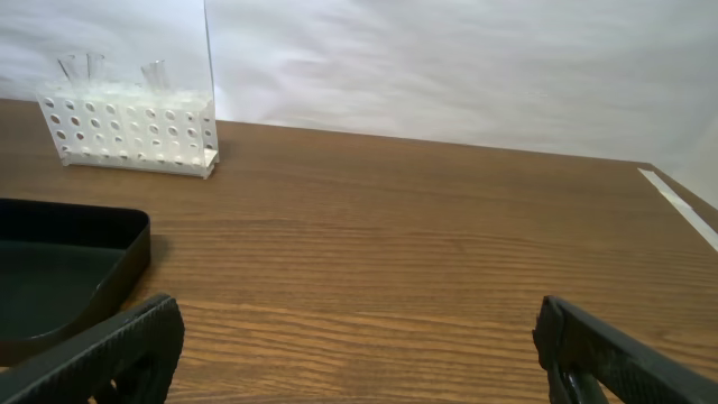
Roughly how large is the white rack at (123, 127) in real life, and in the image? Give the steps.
Actual size ≈ 18.8 cm
Edges: (46, 120), (215, 135)
Size in pixels = √((215 − 46)² + (135 − 120)²) = 170 px
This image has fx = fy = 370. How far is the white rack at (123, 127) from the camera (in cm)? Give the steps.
Depth = focal length × actual size ÷ size in pixels = 370 × 18.8 ÷ 170 = 40.9 cm
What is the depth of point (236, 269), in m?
0.337
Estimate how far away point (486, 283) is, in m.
0.356
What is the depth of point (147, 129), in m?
0.425
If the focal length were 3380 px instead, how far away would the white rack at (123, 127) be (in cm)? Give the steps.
Depth = focal length × actual size ÷ size in pixels = 3380 × 18.8 ÷ 170 = 373.8 cm
